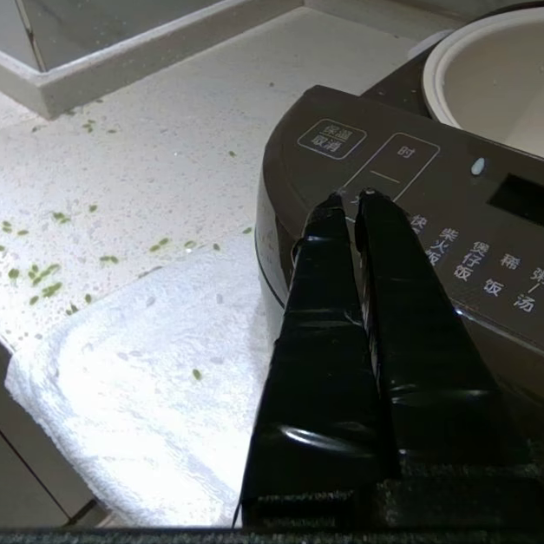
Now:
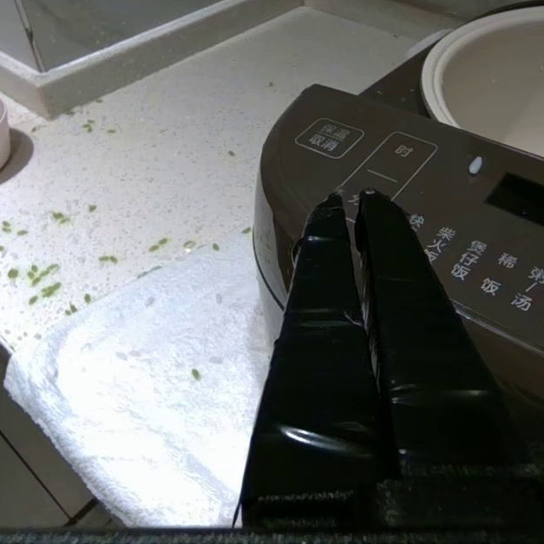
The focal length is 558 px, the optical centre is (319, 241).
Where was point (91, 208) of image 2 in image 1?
[92, 208]
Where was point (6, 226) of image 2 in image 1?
[7, 225]
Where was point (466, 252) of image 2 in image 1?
[469, 253]
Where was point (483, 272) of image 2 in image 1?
[486, 273]
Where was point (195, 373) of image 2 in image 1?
[196, 373]
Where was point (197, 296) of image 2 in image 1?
[198, 296]
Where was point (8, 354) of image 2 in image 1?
[9, 354]
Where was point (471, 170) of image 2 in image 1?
[473, 171]
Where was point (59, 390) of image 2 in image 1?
[60, 390]
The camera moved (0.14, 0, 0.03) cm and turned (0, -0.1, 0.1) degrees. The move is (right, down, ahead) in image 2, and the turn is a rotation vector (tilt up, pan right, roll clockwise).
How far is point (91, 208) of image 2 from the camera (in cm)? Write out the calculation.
In image 1: (92, 208)
Lens distortion: small
With the camera's turn undone = (92, 208) rotated by (0, 0.1, -0.1) degrees = (93, 208)
Parallax in x = 93 - 91 = 2 px, too small to triangulate
Depth by eye ≈ 48.0 cm
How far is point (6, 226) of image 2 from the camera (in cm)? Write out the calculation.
In image 1: (7, 225)
Lens distortion: small
With the camera's turn undone = (7, 225) rotated by (0, 0.1, -0.1) degrees = (8, 226)
Parallax in x = 8 - 6 = 2 px, too small to triangulate
Depth by eye ≈ 46.5 cm
